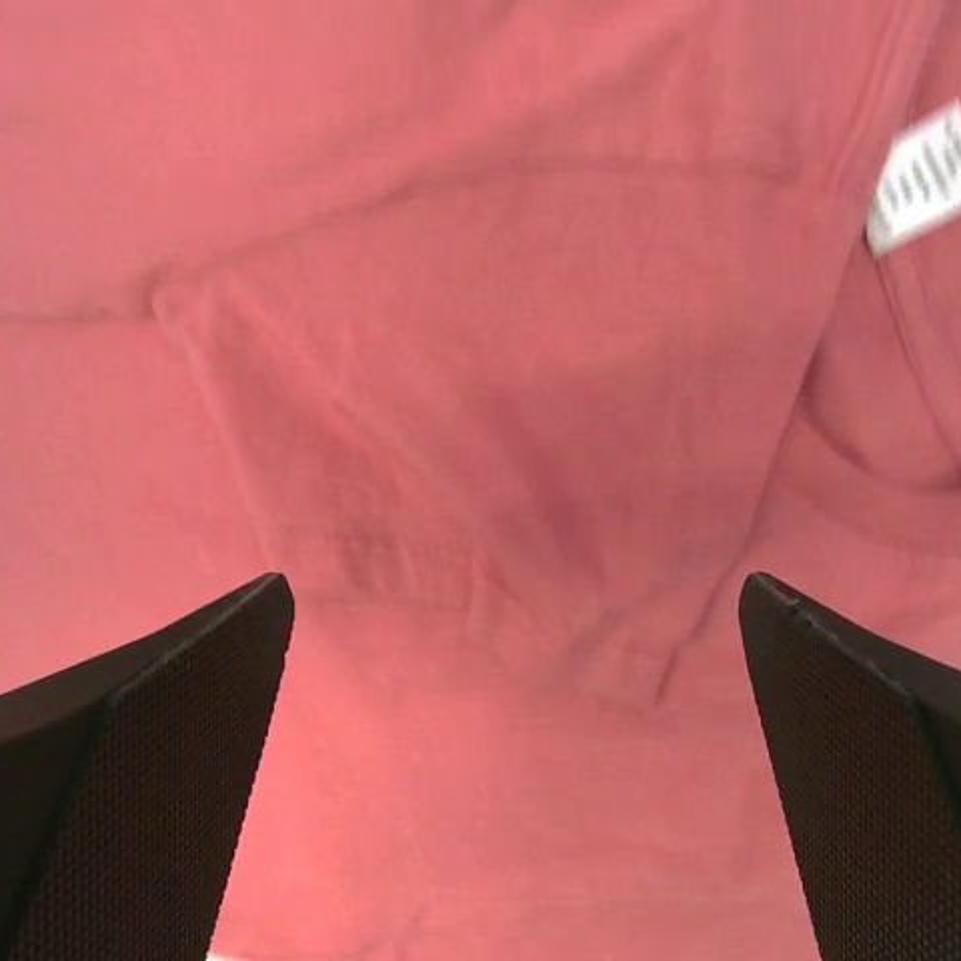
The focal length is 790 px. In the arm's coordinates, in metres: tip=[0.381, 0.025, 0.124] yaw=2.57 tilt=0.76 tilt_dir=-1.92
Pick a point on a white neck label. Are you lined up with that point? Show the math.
White neck label: pixel (925, 179)
Where the gripper would land, going straight down: (589, 500)
Offset right in the picture ≈ 0.096 m
Offset up in the picture ≈ 0.096 m
Picture right, in the arm's axes = (cos(yaw), sin(yaw)) = (cos(2.57), sin(2.57)) = (-0.841, 0.541)
Picture up, in the arm's axes = (-sin(yaw), cos(yaw)) = (-0.541, -0.841)
Move = offset right × picture right + offset up × picture up = 0.096 × (-0.841, 0.541) + 0.096 × (-0.541, -0.841) = (-0.133, -0.029) m
New position = tip + move = (0.381, 0.025) + (-0.133, -0.029) = (0.248, -0.004) m
Length of the move = √((-0.133)² + (-0.029)²) = 0.136 m
Lined up (within 0.02 m)? 0.136 ≥ 0.02, so no
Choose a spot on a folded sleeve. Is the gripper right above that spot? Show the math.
Folded sleeve: pixel (483, 461)
Where the gripper would land, going straight down: (589, 500)
Offset right in the picture ≈ -0.036 m
Offset up in the picture ≈ 0.013 m
Picture right, in the arm's axes = (cos(yaw), sin(yaw)) = (cos(2.57), sin(2.57)) = (-0.841, 0.541)
Picture up, in the arm's axes = (-sin(yaw), cos(yaw)) = (-0.541, -0.841)
Move = offset right × picture right + offset up × picture up = -0.036 × (-0.841, 0.541) + 0.013 × (-0.541, -0.841) = (0.023, -0.030) m
New position = tip + move = (0.381, 0.025) + (0.023, -0.030) = (0.404, -0.005) m
Length of the move = √(0.023² + (-0.030)²) = 0.038 m
Lined up (within 0.02 m)? 0.038 ≥ 0.02, so no
